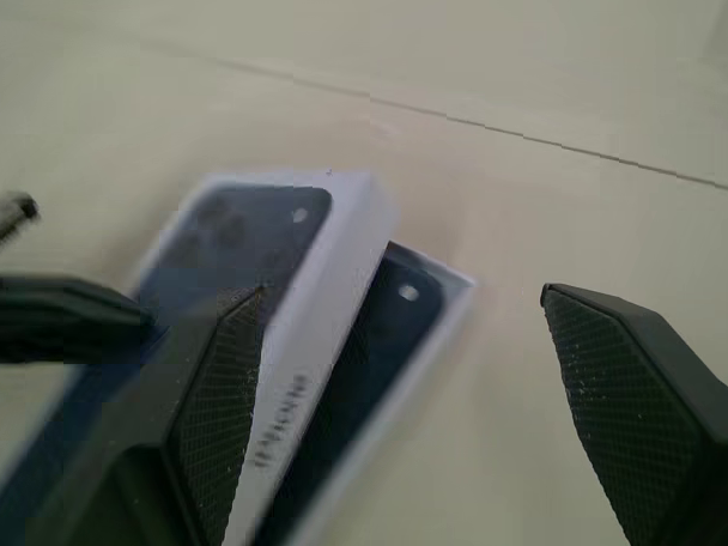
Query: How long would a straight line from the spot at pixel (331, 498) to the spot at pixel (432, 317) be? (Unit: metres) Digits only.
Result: 0.071
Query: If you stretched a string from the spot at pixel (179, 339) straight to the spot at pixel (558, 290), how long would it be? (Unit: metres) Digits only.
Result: 0.074
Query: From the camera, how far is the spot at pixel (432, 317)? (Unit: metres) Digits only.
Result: 0.177
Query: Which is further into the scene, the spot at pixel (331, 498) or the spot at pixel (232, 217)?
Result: spot at pixel (232, 217)
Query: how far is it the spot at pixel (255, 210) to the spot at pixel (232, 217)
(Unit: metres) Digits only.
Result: 0.013
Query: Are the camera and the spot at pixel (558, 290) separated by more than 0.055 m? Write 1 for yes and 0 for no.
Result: 1
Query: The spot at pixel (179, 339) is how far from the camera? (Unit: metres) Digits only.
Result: 0.071
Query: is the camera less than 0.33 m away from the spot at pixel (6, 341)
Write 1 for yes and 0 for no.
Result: 1
